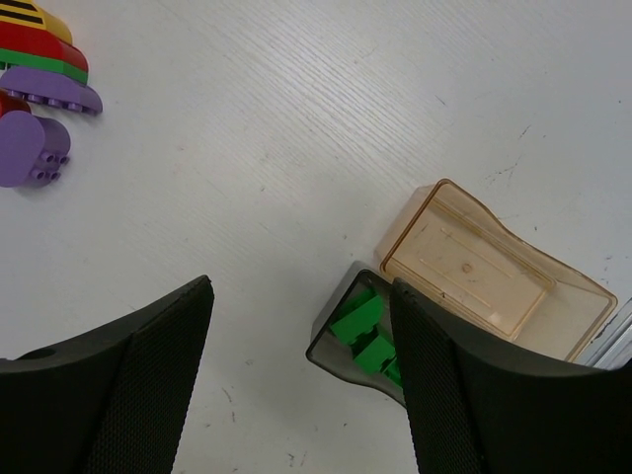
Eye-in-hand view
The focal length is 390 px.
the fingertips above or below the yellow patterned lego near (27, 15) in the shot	below
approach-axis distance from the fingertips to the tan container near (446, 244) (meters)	0.131
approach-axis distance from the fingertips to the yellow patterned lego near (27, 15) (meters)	0.230
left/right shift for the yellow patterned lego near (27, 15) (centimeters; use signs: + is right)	-21.1
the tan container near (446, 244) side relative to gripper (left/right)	right
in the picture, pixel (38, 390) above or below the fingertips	below
